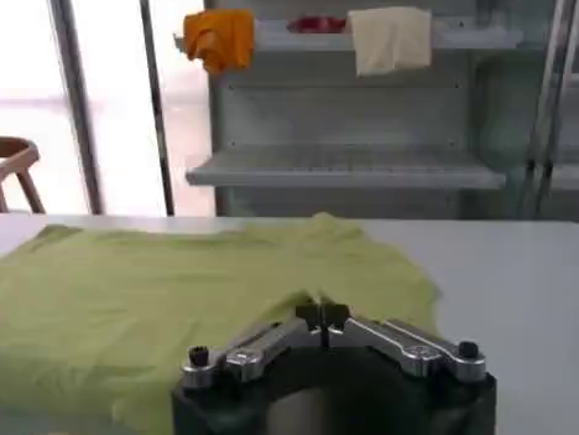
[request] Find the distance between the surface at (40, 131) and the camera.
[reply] 195.4 centimeters
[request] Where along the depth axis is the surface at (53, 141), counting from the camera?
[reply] 195.9 centimeters
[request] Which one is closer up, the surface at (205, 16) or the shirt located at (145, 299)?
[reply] The shirt located at (145, 299)
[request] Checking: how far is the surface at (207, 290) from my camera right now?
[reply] 43.8 centimeters
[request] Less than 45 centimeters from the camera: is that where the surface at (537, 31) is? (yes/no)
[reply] No
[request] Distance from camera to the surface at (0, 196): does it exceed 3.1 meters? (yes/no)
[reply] No
